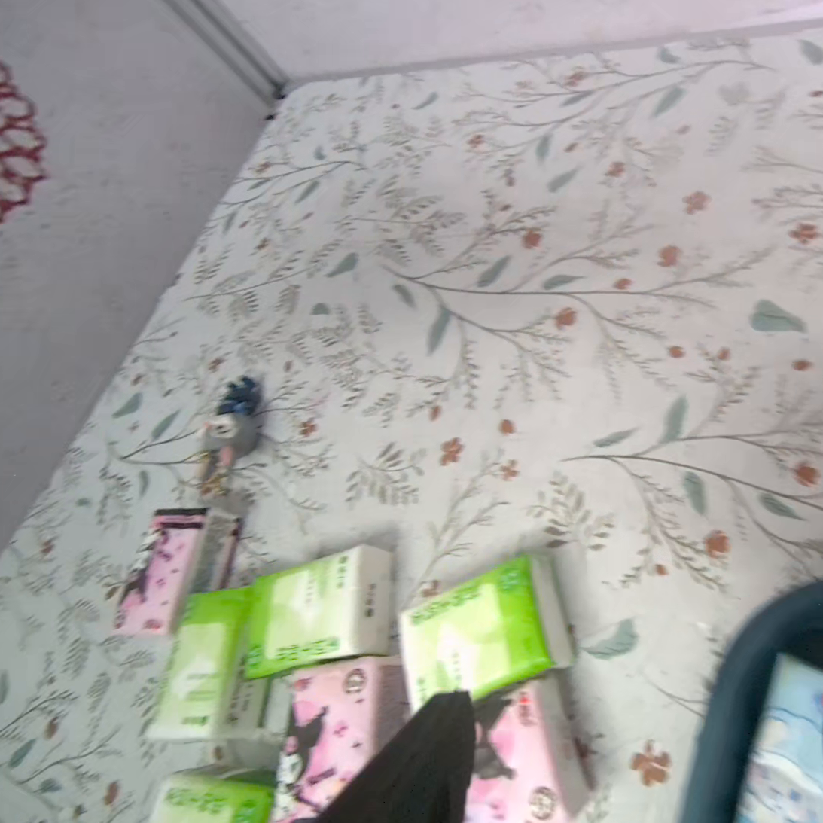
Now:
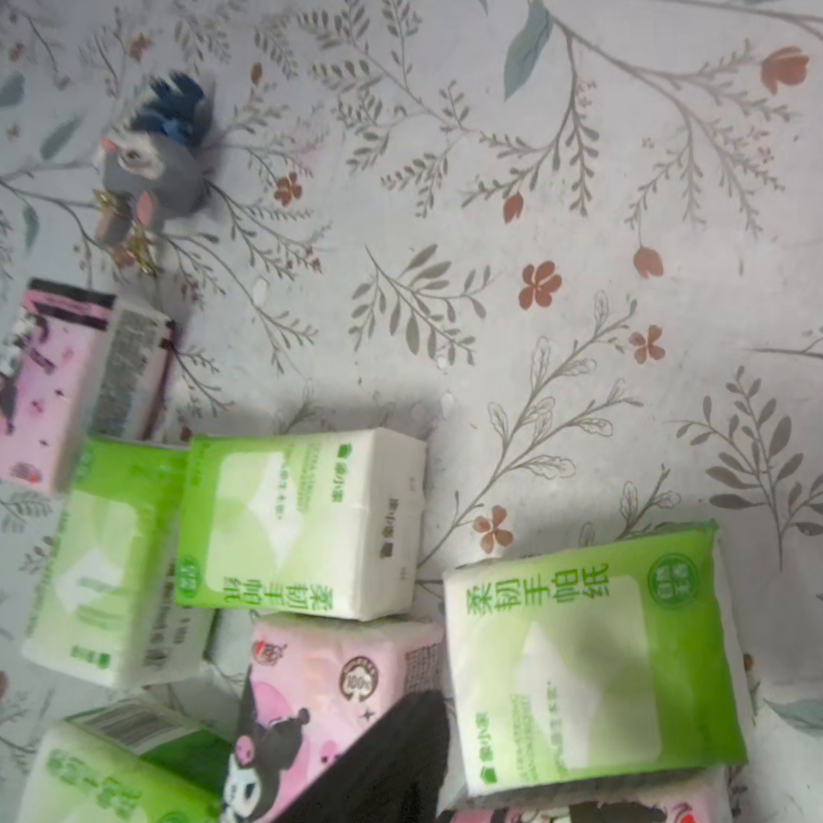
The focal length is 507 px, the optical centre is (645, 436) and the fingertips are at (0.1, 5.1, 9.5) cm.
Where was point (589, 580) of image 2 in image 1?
[471, 591]
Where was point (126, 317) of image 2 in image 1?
[213, 519]
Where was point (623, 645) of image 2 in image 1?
[488, 619]
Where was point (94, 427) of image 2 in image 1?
[193, 589]
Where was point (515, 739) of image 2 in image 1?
[438, 685]
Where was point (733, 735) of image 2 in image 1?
[546, 651]
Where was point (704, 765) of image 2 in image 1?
[537, 675]
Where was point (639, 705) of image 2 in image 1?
[497, 647]
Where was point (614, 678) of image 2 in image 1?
[485, 638]
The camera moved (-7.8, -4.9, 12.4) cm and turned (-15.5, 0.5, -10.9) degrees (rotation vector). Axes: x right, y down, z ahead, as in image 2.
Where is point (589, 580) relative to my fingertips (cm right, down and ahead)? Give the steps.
Match in image 1: (471, 591)
Lens distortion: small
With the camera's turn undone = (471, 591) rotated by (15.5, -0.5, 10.9) degrees = (460, 416)
Parallax in y = 416 - 580 = -164 px
Pixels from centre = 416 - 436 = -20 px
Depth = (focal length * move down - pixels from centre * move ahead) / parallax = (507 * (-4.9) - (-20) * 12.4) / (-164) = (-2484.3 - (-248)) / (-164) = -2236.3 / (-164) = 13.6 cm
Right of the camera ~ -1.5 cm
Down from the camera ~ 3.6 cm
Offset = (right, down, depth) - fingertips = (-1.5, 3.6, 13.6) - (0.1, 5.1, 9.5) = (-1.6, -1.5, 4.1) cm
Between the fingers? no
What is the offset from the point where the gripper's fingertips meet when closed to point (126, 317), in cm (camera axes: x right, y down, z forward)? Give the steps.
Match in image 1: (213, 519)
Lens distortion: small
With the camera's turn undone = (213, 519) rotated by (15.5, -0.5, 10.9) degrees = (204, 296)
Parallax in x = 204 - 126 = 78 px
Pixels from centre = 204 - 645 = -441 px
Depth = (focal length * move right - pixels from centre * move ahead) / parallax = (507 * (-7.8) - (-441) * 12.4) / 78 = (-3954.6 - (-5468.4)) / 78 = 1513.8 / 78 = 19.4 cm
Right of the camera ~ -20.0 cm
Down from the camera ~ -4.3 cm
Offset = (right, down, depth) - fingertips = (-20.0, -4.3, 19.4) - (0.1, 5.1, 9.5) = (-20.1, -9.4, 9.9) cm
Between the fingers? no
